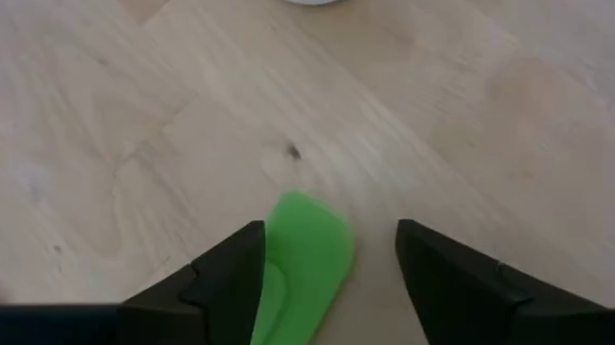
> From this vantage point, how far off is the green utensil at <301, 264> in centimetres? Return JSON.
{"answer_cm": 11.3}
